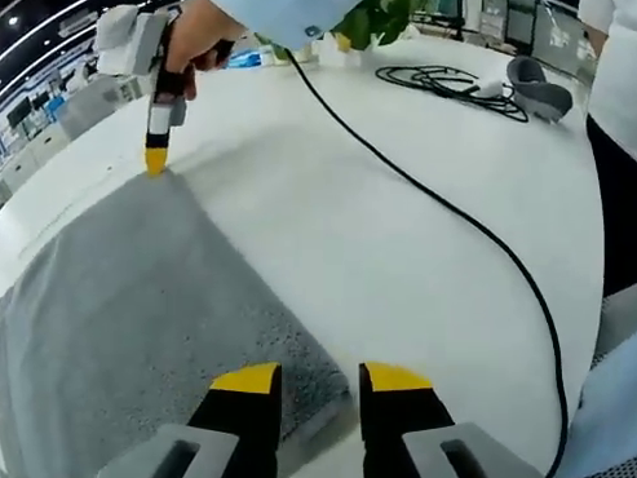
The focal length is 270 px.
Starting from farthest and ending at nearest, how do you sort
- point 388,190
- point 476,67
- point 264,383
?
1. point 476,67
2. point 388,190
3. point 264,383

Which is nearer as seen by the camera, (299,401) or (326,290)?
(299,401)

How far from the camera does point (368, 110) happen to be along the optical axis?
35.1cm

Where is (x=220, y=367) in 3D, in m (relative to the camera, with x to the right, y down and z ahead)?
(-0.057, 0.073, 0.138)

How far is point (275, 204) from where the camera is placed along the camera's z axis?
22.7 centimetres

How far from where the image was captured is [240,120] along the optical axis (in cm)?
37.1

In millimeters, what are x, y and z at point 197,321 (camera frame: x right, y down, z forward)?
(-79, 52, 159)

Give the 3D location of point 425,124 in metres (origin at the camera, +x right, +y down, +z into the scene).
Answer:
(0.136, -0.148, 0.313)

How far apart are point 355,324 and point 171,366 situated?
0.384 ft

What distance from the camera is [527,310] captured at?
13.7 centimetres

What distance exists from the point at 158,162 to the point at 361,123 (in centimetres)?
24.7

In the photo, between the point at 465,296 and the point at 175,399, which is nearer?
the point at 175,399

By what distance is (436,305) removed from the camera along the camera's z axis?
15.2cm

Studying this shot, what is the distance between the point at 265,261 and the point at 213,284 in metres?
0.04

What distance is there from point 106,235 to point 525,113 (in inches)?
25.31

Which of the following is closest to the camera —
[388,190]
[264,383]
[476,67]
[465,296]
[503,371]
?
[264,383]

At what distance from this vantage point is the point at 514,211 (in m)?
0.20

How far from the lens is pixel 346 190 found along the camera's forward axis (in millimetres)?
230

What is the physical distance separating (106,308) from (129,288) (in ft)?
0.10

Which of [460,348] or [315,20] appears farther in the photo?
[315,20]

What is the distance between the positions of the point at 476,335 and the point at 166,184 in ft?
1.07

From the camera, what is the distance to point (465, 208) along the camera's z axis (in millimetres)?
204

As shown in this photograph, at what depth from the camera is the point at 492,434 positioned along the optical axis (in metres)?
0.09
